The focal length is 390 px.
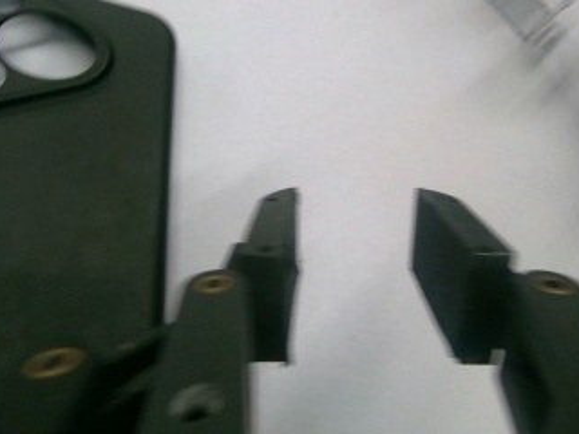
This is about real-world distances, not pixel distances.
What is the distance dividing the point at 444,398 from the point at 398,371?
2.4 centimetres

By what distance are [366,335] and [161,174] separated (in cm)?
9.9

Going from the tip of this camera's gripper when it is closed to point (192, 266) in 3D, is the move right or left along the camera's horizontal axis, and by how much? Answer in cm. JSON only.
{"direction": "left", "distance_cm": 5.2}

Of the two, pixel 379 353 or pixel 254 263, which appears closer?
pixel 254 263

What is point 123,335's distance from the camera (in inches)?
4.60

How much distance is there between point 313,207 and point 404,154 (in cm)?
6.8

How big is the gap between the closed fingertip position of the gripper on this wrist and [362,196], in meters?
0.076

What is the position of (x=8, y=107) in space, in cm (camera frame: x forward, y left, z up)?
(13.1, 8.9, 3.5)

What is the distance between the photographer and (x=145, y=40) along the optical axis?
16.1cm

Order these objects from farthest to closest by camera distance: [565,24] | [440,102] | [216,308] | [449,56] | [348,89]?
[565,24] → [449,56] → [440,102] → [348,89] → [216,308]

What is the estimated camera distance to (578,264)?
0.227 m

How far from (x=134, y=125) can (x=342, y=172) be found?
0.091 metres

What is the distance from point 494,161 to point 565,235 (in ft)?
0.212

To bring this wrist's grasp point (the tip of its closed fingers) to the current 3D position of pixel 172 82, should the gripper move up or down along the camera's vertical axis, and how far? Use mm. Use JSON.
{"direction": "up", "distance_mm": 56}

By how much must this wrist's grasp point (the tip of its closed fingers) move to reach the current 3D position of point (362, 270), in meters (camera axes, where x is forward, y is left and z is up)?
(0.057, -0.014, -0.021)

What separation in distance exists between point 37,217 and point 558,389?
0.436ft

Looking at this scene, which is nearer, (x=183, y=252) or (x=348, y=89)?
(x=183, y=252)

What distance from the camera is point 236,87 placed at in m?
0.181

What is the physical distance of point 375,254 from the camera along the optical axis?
17.3 cm

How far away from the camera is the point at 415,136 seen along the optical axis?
21.5cm

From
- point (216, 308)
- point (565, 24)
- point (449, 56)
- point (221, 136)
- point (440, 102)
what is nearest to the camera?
point (216, 308)

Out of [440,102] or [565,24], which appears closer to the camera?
[440,102]

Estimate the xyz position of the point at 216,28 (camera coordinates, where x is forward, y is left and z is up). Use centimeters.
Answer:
(19.2, 3.5, 9.1)

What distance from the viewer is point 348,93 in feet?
0.684

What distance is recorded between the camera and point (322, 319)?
0.497 feet

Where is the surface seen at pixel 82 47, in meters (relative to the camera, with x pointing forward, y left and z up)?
(0.155, 0.079, 0.065)

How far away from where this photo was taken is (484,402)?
0.163 m
